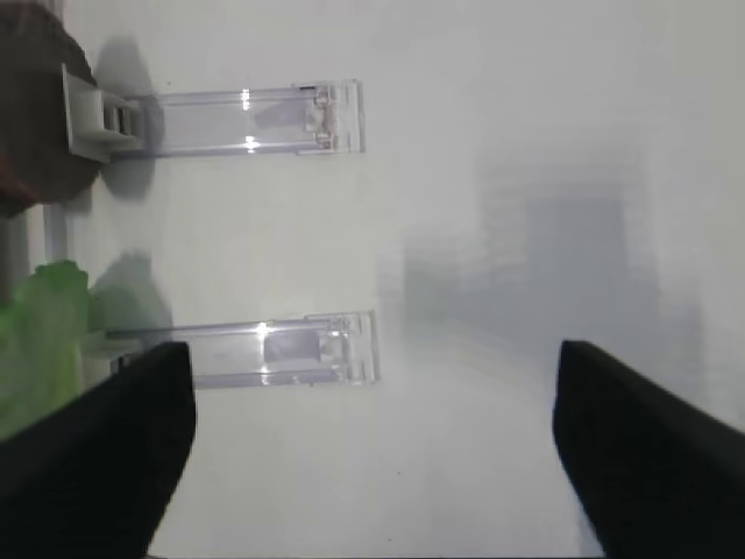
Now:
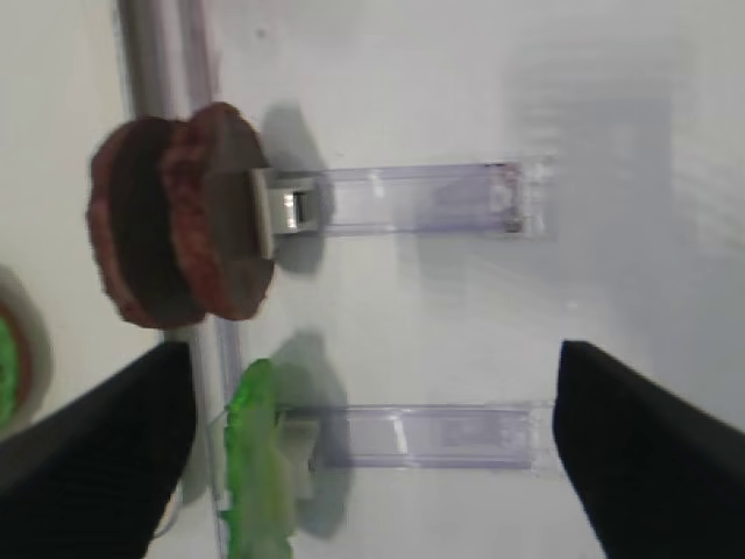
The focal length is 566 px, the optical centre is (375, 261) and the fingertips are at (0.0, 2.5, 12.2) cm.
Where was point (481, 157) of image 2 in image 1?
[299, 83]
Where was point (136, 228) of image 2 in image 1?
out of view
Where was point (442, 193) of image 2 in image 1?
[262, 116]
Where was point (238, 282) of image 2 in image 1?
[29, 158]
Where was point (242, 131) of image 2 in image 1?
[60, 37]
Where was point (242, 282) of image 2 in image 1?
[36, 161]
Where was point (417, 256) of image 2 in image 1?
[240, 179]
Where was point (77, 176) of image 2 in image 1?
out of view
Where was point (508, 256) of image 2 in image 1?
[321, 174]
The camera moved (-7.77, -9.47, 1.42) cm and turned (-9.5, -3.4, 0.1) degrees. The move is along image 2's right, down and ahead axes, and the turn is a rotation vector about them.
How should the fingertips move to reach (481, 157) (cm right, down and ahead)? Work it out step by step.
Match in image 1: (299, 83)
Lens distortion: small
With the camera's turn undone = (299, 83) rotated by (9.5, 3.4, -0.1) degrees = (329, -25)
Disparity in y = -25 - 157 = -182 px
Pixels from centre = -25 - 261 = -286 px
Depth = (focal length × move down - pixels from centre × move ahead) / disparity = (566 × (-9.47) - (-286) × 1.42) / (-182) = (-5360.02 - (-406.12)) / (-182) = -4953.9 / (-182) = 27.2 cm
Right of the camera = (x - centre x) × depth / focal length = (481 - 375) × 27.2 / 566 = 5.1 cm
Down from the camera = (y - centre y) × depth / focal length = (157 - 261) × 27.2 / 566 = -5.0 cm
Offset = (right, down, depth) - fingertips = (5.1, -5.0, 27.2) - (0.0, 2.5, 12.2) = (5.1, -7.5, 15.0) cm
Between the fingers? no
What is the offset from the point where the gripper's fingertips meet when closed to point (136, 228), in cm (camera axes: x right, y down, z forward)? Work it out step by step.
Match in image 1: out of view, so can't triangulate
Estimated depth ≈ 21.6 cm
Right of the camera = (x - centre x) × depth / focal length = (136 - 375) × 21.6 / 566 = -9.1 cm
Down from the camera = (y - centre y) × depth / focal length = (228 - 261) × 21.6 / 566 = -1.3 cm
Offset = (right, down, depth) - fingertips = (-9.1, -1.3, 21.6) - (0.0, 2.5, 12.2) = (-9.1, -3.8, 9.4) cm
Between the fingers? no
